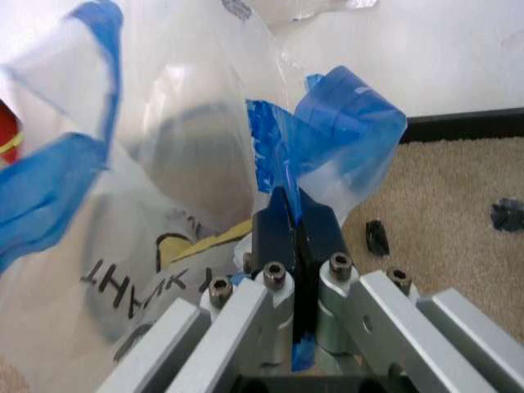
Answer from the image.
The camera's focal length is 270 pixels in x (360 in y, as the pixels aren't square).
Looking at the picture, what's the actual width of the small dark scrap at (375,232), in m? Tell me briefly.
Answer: roughly 0.033 m
